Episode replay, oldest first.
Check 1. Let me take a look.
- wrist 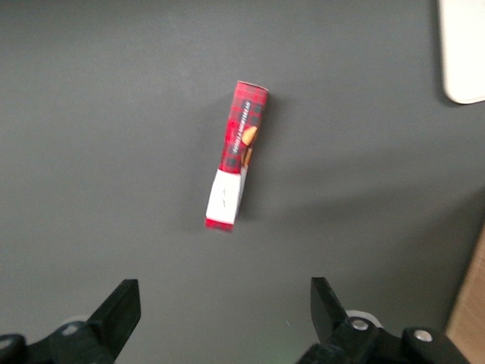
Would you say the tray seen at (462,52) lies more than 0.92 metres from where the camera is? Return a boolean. false
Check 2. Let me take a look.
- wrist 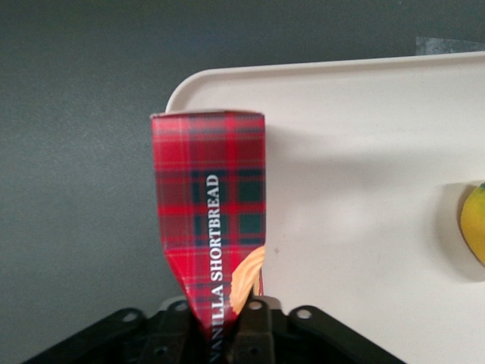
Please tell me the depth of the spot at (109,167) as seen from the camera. about 0.201 metres
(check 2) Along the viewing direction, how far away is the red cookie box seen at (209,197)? about 0.107 metres
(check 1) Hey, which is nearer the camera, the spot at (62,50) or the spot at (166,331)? the spot at (62,50)
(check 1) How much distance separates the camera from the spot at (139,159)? about 0.507 metres
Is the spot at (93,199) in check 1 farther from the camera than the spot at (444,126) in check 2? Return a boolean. true
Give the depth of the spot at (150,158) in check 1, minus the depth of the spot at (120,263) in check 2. 0.297 metres
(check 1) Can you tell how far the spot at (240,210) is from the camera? about 0.522 metres
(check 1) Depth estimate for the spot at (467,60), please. about 0.441 metres
